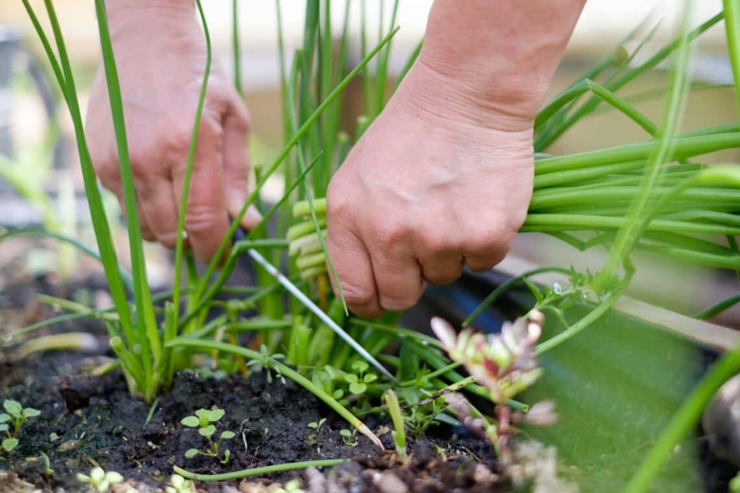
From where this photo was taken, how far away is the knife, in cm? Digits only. 45.9
